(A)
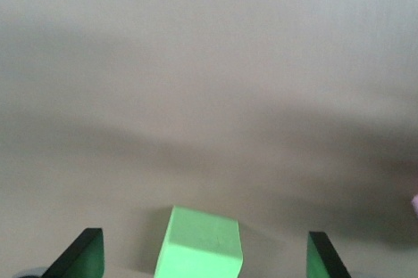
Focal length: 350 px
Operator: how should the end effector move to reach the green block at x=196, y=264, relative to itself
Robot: Shift 0.5 inches left, 2.1 inches down and 3.3 inches forward.
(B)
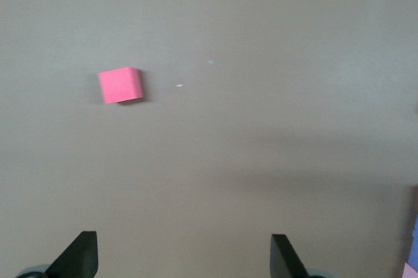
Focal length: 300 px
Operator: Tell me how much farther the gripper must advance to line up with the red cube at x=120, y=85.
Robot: Estimated 15.5 inches.
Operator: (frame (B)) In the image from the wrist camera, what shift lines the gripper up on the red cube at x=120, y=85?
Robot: Roughly 5.6 inches left and 4.9 inches up.
